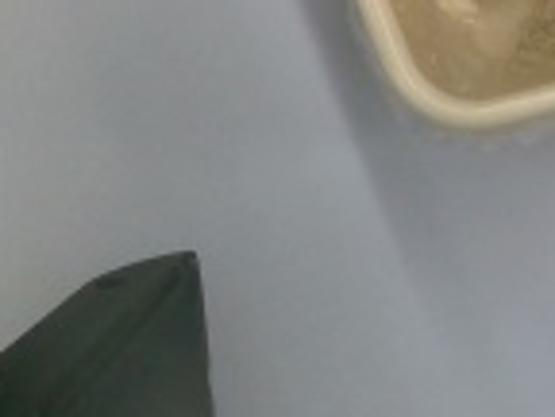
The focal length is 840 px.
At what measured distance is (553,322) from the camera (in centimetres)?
38.6

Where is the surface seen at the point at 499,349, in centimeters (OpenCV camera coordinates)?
(10.6, 6.8, 39.2)

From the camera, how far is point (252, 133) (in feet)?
1.31

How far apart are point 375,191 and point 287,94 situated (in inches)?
2.33

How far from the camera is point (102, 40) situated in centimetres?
40.4

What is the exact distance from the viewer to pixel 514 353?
391 millimetres

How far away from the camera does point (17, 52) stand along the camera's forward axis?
411 millimetres

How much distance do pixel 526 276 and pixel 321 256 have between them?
97 mm

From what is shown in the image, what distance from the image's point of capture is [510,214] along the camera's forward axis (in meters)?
0.38

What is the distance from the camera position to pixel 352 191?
394 millimetres

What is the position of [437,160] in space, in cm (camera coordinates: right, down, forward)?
(7.4, -2.2, 38.5)

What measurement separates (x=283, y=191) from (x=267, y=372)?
0.289 feet

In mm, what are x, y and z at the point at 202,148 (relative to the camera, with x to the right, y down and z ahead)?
(-32, -27, 403)

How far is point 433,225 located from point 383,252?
0.03 m

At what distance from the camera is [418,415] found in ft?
1.32

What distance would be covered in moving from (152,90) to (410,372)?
0.18m

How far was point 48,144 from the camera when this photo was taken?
41.5cm
